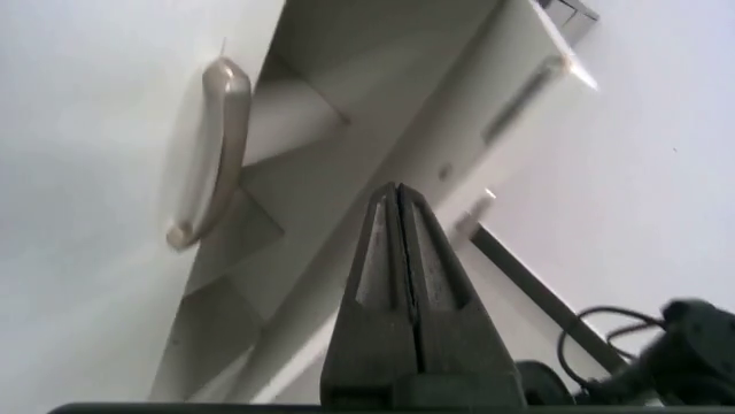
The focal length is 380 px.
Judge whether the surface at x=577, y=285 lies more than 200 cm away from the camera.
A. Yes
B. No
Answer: B.
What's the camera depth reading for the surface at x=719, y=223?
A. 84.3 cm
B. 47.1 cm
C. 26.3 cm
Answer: A.
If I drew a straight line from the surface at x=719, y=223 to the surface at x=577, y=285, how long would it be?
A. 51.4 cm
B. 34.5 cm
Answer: B.
